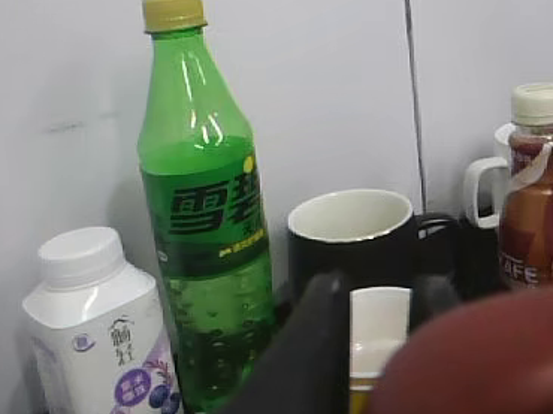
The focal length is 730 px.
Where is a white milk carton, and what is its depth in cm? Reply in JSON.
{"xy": [100, 372], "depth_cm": 36.8}
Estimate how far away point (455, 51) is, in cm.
60.9
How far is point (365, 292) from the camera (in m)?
0.37
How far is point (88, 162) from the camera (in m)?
0.44
